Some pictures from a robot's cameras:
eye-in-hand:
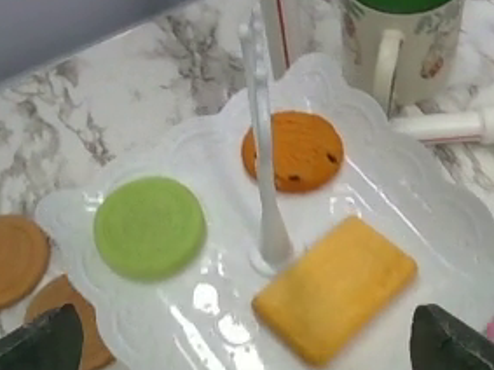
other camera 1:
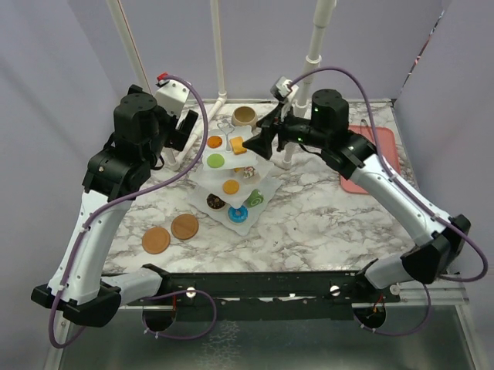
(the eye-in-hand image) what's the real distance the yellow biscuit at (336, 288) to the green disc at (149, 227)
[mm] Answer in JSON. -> {"value_mm": 79}
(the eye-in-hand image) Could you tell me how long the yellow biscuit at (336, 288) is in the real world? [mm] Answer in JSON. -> {"value_mm": 55}
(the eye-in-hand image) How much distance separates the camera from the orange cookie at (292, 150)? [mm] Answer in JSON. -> {"value_mm": 290}
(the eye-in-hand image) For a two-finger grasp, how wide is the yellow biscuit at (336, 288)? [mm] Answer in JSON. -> {"value_mm": 36}
